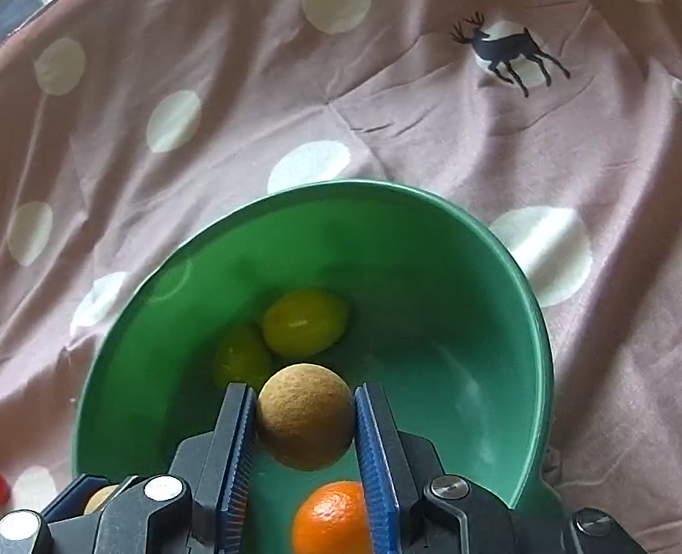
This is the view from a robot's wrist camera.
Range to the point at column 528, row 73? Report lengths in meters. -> 0.337
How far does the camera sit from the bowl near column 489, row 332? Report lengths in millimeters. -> 201
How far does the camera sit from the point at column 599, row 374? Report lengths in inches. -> 8.0
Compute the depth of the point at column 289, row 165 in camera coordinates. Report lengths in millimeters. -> 369
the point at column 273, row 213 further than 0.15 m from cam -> yes
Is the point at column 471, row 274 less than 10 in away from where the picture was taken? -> yes
